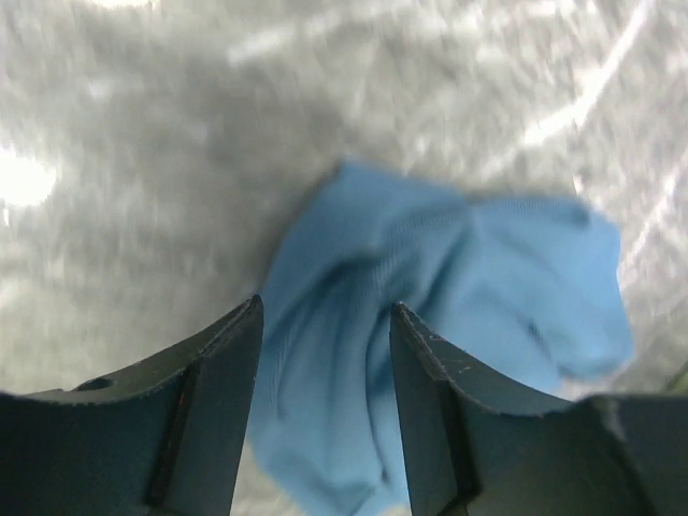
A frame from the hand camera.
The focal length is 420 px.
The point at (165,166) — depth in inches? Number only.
5.7
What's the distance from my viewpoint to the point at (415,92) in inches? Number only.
6.7
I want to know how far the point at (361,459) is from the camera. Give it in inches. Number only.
8.6
